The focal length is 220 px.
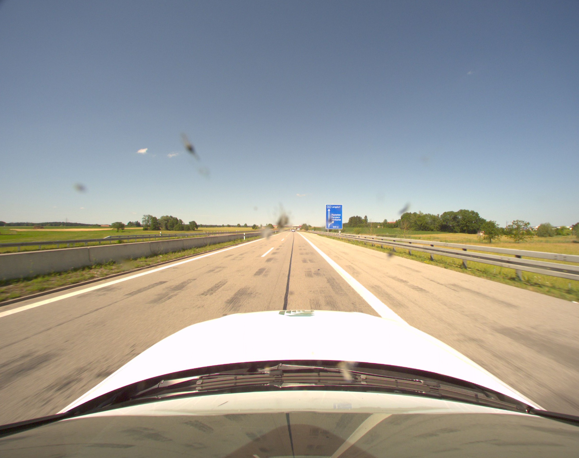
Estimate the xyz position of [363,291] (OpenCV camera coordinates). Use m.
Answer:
(1.69, 1.53, 5.25)

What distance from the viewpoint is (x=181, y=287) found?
6083 millimetres

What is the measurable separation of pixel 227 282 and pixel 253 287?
42.8 inches

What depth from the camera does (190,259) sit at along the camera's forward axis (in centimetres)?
1181

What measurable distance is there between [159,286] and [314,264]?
5.80 metres

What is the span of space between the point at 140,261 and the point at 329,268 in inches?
343

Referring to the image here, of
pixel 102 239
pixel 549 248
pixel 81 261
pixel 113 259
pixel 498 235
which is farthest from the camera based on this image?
pixel 498 235

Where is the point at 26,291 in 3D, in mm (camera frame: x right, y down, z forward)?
(-6765, 1602, 5498)

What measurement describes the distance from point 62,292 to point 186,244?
10406 millimetres

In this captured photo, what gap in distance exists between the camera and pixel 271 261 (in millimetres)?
10780

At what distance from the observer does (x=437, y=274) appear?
7.03m

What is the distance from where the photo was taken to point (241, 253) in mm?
14854

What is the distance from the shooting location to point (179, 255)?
12755 mm

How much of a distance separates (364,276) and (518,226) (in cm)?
9066

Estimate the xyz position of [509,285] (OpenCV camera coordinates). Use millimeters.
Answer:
(5587, 1466, 5597)

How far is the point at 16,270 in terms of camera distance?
6.22 meters

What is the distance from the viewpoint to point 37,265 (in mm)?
6740

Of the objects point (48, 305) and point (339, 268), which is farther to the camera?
point (339, 268)

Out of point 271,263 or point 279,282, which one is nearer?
point 279,282

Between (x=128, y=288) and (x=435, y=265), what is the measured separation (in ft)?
35.2

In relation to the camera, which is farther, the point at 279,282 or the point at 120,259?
the point at 120,259

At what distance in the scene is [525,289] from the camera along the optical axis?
5.25 m

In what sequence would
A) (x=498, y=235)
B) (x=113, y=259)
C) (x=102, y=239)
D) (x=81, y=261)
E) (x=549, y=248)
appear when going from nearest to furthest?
(x=81, y=261), (x=113, y=259), (x=102, y=239), (x=549, y=248), (x=498, y=235)
